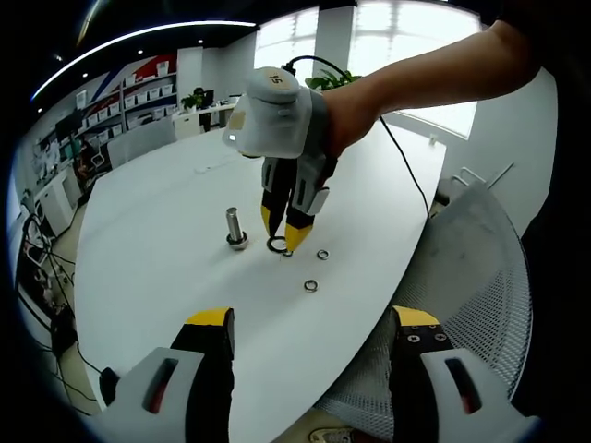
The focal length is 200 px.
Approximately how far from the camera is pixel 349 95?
0.503 ft

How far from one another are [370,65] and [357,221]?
9.609 ft

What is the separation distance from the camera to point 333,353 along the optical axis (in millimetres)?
182

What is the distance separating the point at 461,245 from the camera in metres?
0.25

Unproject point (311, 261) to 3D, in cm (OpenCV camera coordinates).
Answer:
(0.8, 5.2, 28.6)

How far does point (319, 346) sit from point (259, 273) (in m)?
0.13

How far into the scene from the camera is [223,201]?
392mm

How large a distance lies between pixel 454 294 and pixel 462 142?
2.53m

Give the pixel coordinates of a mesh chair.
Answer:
(480, 277)

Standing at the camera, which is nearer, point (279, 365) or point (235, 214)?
point (279, 365)

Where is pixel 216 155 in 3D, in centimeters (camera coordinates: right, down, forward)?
(-32.6, -25.7, 62.5)

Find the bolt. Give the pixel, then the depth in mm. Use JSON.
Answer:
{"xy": [235, 226], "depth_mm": 269}

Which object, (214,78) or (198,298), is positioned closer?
(198,298)

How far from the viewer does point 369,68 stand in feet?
6.65

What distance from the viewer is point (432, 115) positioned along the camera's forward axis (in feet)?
6.01

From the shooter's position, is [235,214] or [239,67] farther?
[239,67]

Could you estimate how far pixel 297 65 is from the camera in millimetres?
2642

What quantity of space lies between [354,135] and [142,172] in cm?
77.1

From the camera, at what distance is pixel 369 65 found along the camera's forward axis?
78.85 inches
